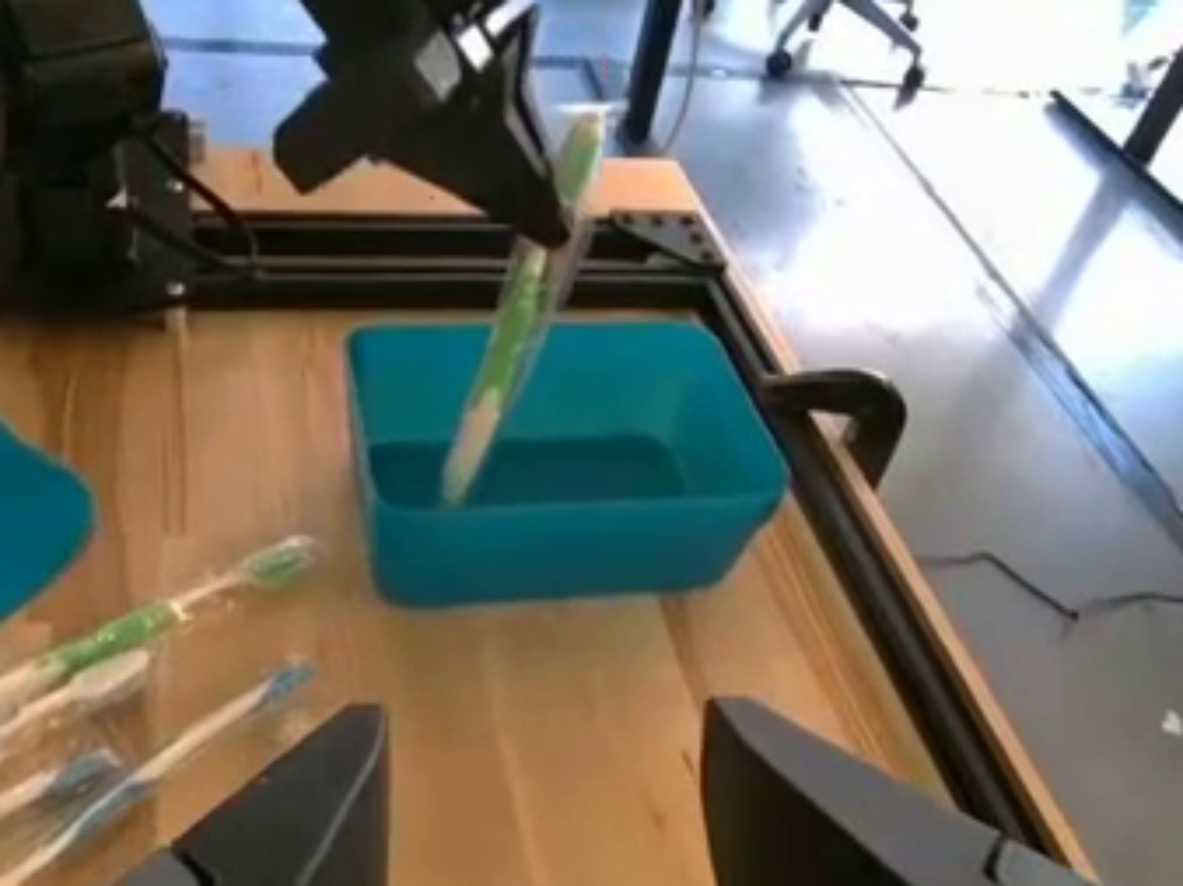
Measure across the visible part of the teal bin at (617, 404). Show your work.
Actual size ≈ 19.7 cm
Edge pixels: (358, 469), (770, 444)
Size in pixels = √((770 − 358)² + (469 − 444)²) = 413 px
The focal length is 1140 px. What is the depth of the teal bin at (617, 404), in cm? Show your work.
Distance = focal length × actual size ÷ size in pixels = 1140 × 19.7 ÷ 413 = 54.4 cm
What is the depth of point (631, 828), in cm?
44.3
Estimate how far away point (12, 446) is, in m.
0.539
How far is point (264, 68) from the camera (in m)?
2.791
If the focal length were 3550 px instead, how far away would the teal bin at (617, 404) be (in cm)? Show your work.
Distance = focal length × actual size ÷ size in pixels = 3550 × 19.7 ÷ 413 = 169.3 cm
